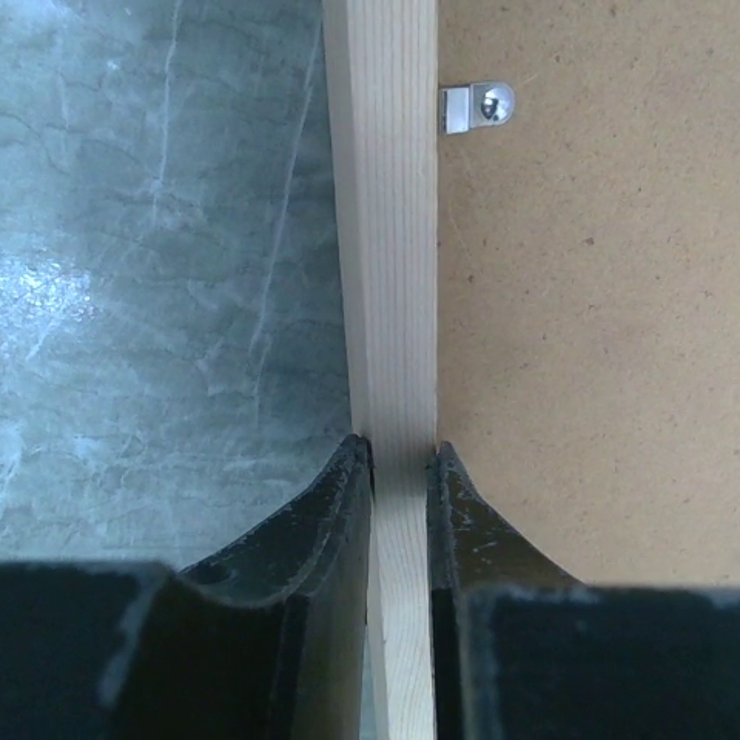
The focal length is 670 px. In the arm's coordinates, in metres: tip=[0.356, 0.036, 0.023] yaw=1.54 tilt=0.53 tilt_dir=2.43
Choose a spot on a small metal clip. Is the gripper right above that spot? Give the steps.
Small metal clip: pixel (477, 104)
Where the gripper would land: (399, 441)
Offset right in the picture ≈ 0.015 m
Offset up in the picture ≈ 0.072 m
Picture right, in the arm's axes = (cos(yaw), sin(yaw)) = (cos(1.54), sin(1.54)) = (0.031, 1.000)
Picture up, in the arm's axes = (-sin(yaw), cos(yaw)) = (-1.000, 0.031)
Move = offset right · picture right + offset up · picture up = 0.015 · (0.031, 1.000) + 0.072 · (-1.000, 0.031) = (-0.072, 0.017) m
Goal = tip + move = (0.356, 0.036) + (-0.072, 0.017) = (0.284, 0.053) m
Length of the move = √((-0.072)² + 0.017²) = 0.074 m
Lined up (within 0.02 m)? 0.074 ≥ 0.02, so no
